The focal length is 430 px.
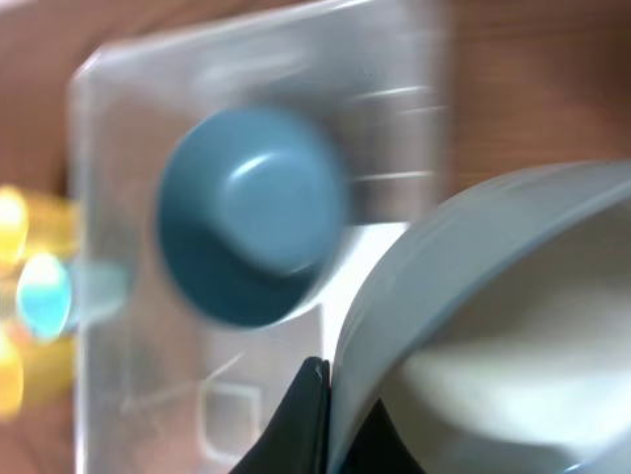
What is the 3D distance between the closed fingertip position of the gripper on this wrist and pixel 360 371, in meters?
0.016

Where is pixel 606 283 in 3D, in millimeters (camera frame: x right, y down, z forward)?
(82, 13, 117)

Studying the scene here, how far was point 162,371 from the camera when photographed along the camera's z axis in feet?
1.282

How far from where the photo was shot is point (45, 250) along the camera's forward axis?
0.447m

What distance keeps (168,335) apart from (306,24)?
289mm

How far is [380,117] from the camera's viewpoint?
1.213ft

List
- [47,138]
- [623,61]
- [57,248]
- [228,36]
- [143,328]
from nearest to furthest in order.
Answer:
[228,36] → [623,61] → [143,328] → [57,248] → [47,138]

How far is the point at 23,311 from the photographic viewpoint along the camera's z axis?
43.4 centimetres

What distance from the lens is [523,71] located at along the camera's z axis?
32.7cm

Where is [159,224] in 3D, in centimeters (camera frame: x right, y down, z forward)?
(-12.2, -1.0, 33.8)

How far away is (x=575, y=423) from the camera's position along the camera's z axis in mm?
122

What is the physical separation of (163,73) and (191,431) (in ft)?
1.179

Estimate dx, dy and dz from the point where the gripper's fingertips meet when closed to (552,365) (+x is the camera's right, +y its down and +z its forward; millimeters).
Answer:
(67, 3, 27)

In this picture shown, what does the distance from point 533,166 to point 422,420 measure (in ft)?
0.881

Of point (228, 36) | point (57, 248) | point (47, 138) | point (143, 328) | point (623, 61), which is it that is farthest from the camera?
point (47, 138)

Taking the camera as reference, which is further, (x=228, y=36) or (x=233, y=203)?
(x=233, y=203)

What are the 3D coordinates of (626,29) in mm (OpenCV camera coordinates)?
(225, -150, 298)

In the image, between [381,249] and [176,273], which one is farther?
[381,249]

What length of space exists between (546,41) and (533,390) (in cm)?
30.0

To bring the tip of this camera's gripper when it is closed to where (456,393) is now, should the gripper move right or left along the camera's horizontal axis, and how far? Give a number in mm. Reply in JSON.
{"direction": "right", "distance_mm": 39}

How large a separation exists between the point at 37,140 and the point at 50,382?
0.300 m

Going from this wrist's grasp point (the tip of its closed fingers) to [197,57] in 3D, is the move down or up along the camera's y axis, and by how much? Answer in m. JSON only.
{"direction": "up", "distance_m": 0.152}

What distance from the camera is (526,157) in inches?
12.88

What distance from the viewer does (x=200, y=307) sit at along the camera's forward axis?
32.6 centimetres

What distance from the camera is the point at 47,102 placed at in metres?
0.539

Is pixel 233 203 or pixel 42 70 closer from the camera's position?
pixel 233 203

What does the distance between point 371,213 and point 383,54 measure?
13.9 centimetres
